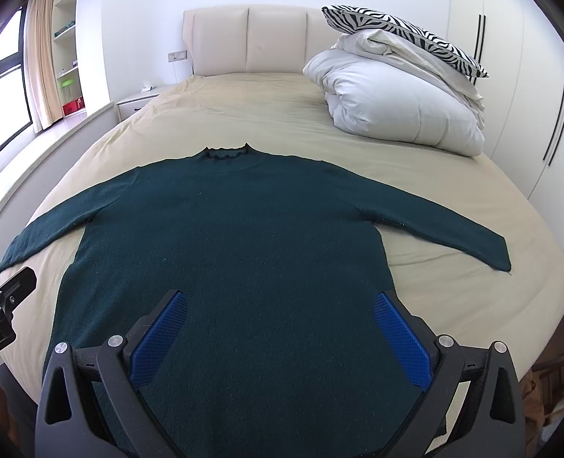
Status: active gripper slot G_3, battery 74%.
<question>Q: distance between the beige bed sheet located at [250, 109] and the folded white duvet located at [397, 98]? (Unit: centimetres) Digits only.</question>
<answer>51.4</answer>
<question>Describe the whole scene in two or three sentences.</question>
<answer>A dark long-sleeved top is spread out flat on a bed in a bright bedroom, with black and blue gripper fingers reaching in from the bottom of the view. Bedding is piled at the head of the bed, near a pale padded headboard. A window is on the left and white cupboard doors with dark handles are on the right.</answer>
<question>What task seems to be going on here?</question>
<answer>Folding a garment</answer>
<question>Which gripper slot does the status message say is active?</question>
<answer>The active gripper slot is G_3.</answer>
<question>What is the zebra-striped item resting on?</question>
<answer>It is resting on top of the pile of pale bedding.</answer>
